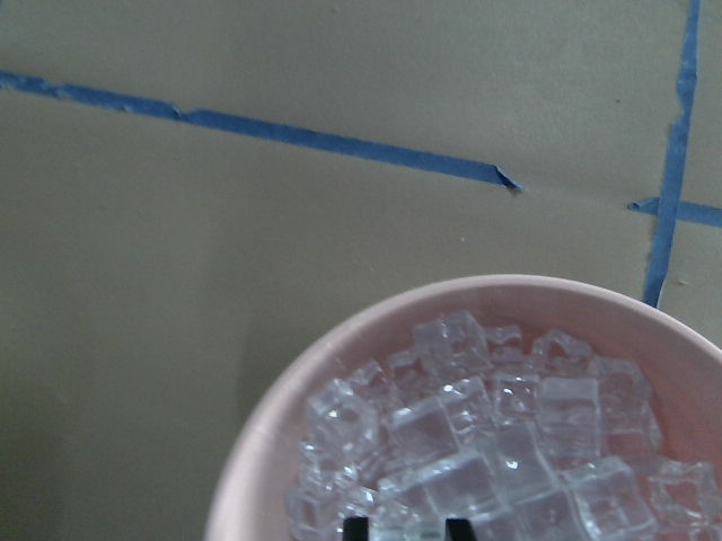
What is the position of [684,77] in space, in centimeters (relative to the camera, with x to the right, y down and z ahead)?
(17.3, -10.3, 27.9)

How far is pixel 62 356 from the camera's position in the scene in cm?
28.3

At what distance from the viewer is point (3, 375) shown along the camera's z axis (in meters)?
0.284

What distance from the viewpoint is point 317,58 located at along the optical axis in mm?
294

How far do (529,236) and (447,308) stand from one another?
10.0cm

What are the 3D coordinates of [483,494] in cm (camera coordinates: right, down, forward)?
(4.6, 8.6, 19.8)

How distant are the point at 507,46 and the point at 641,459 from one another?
0.216 m

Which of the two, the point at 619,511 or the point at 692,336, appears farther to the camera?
the point at 619,511

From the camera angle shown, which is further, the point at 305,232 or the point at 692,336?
the point at 305,232

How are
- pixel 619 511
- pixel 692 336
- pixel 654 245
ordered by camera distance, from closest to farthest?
pixel 692 336 < pixel 619 511 < pixel 654 245

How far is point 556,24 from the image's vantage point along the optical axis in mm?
287

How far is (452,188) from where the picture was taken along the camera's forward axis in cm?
28.0

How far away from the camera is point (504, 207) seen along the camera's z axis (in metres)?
0.277

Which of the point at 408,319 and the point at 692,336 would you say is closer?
the point at 692,336

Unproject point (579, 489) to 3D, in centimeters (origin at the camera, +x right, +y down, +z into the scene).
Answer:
(8.1, 8.2, 19.4)

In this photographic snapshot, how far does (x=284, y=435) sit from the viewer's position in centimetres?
19.7

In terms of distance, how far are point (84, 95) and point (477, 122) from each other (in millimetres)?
225

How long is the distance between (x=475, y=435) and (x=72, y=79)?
29.3 centimetres

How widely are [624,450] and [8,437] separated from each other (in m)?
0.304

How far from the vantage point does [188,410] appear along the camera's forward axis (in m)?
0.276

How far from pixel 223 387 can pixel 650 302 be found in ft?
0.739

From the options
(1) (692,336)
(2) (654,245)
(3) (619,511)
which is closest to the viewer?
(1) (692,336)

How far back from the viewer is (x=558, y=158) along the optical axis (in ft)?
0.913
